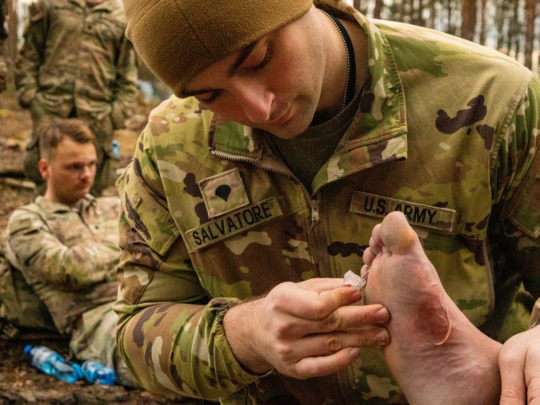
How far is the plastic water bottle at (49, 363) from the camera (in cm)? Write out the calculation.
Opposite edges: (24, 347), (81, 378)
True size ≈ 32.8 cm
Apparent size = sqrt((81 - 24)^2 + (378 - 347)^2) = 65 px
Focal length ≈ 690 px
Depth = focal length * true size / apparent size = 690 * 32.8 / 65 = 348.2 cm
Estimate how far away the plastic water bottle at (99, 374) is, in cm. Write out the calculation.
Opposite edges: (81, 370), (116, 375)
True size ≈ 17.2 cm
Apparent size = sqrt((116 - 81)^2 + (375 - 370)^2) = 35 px
Depth = focal length * true size / apparent size = 690 * 17.2 / 35 = 339.1 cm
